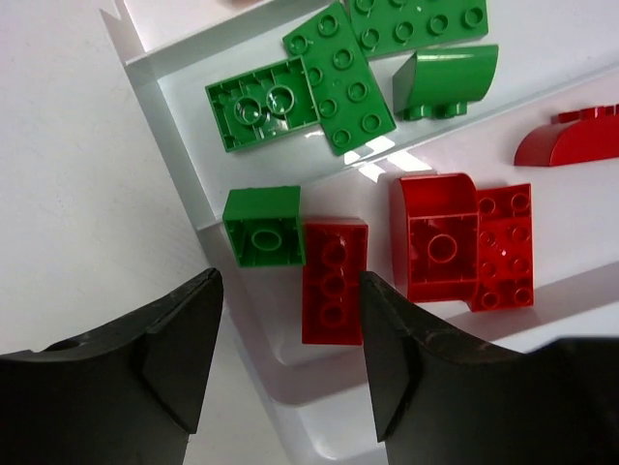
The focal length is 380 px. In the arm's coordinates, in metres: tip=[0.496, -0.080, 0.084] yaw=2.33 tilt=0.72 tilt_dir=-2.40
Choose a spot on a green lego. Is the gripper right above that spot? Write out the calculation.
Green lego: at (355, 115)
Where the gripper would land: (289, 265)
Error right in the image ≈ 0.031 m
Error up in the image ≈ 0.069 m
Image right, in the arm's axes = (cos(yaw), sin(yaw)) = (cos(2.33), sin(2.33)) = (-0.688, 0.725)
Image up, in the arm's axes = (-sin(yaw), cos(yaw)) = (-0.725, -0.688)
Move = error right × image right + error up × image up = 0.031 × (-0.688, 0.725) + 0.069 × (-0.725, -0.688) = (-0.071, -0.025) m
Goal = tip + move = (0.496, -0.080) + (-0.071, -0.025) = (0.425, -0.105) m
Distance to move = √((-0.071)² + (-0.025)²) = 0.075 m
Lined up (within 0.02 m)? 0.075 ≥ 0.02, so no
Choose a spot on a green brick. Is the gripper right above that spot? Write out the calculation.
Green brick: at (261, 217)
Where the gripper would land: (289, 265)
Error right in the image ≈ -0.011 m
Error up in the image ≈ 0.023 m
Image right, in the arm's axes = (cos(yaw), sin(yaw)) = (cos(2.33), sin(2.33)) = (-0.688, 0.725)
Image up, in the arm's axes = (-sin(yaw), cos(yaw)) = (-0.725, -0.688)
Move = error right × image right + error up × image up = -0.011 × (-0.688, 0.725) + 0.023 × (-0.725, -0.688) = (-0.009, -0.024) m
Goal = tip + move = (0.496, -0.080) + (-0.009, -0.024) = (0.487, -0.104) m
Distance to move = √((-0.009)² + (-0.024)²) = 0.026 m
Lined up (within 0.02 m)? 0.026 ≥ 0.02, so no
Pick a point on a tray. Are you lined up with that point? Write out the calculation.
Tray: at (559, 44)
Where the gripper would land: (289, 265)
Error right in the image ≈ 0.134 m
Error up in the image ≈ 0.105 m
Image right, in the arm's axes = (cos(yaw), sin(yaw)) = (cos(2.33), sin(2.33)) = (-0.688, 0.725)
Image up, in the arm's axes = (-sin(yaw), cos(yaw)) = (-0.725, -0.688)
Move = error right × image right + error up × image up = 0.134 × (-0.688, 0.725) + 0.105 × (-0.725, -0.688) = (-0.168, 0.025) m
Goal = tip + move = (0.496, -0.080) + (-0.168, 0.025) = (0.328, -0.055) m
Distance to move = √((-0.168)² + 0.025²) = 0.170 m
Lined up (within 0.02 m)? 0.170 ≥ 0.02, so no
